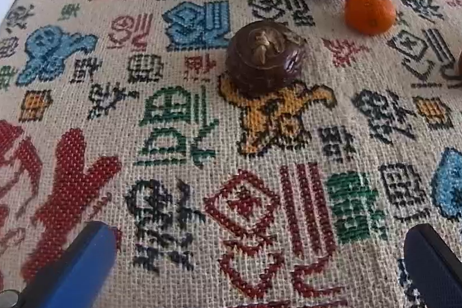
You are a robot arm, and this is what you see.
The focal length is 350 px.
If the picture were gradually cropped from its left side, which of the orange tangerine at pixel <370, 9> or the dark wrinkled fruit at pixel <266, 56> would survive longer?
The orange tangerine
Which should a helper touch first if told to work through the objects from right to left in this photo, the dark wrinkled fruit at pixel <266, 56> or the orange tangerine at pixel <370, 9>?
The orange tangerine
